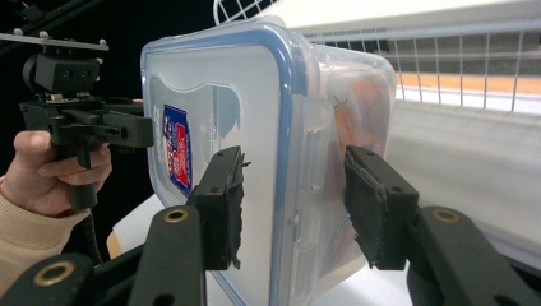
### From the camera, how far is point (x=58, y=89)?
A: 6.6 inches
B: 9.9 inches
B

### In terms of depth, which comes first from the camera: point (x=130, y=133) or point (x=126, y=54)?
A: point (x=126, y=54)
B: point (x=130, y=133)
B

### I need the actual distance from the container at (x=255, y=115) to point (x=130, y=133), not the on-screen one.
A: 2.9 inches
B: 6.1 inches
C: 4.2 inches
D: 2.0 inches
B

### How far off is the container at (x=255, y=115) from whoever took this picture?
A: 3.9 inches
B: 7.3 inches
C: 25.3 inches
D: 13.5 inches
A

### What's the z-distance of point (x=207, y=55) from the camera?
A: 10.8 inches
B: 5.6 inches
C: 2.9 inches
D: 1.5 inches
B

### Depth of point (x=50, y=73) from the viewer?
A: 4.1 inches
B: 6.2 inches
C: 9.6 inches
C

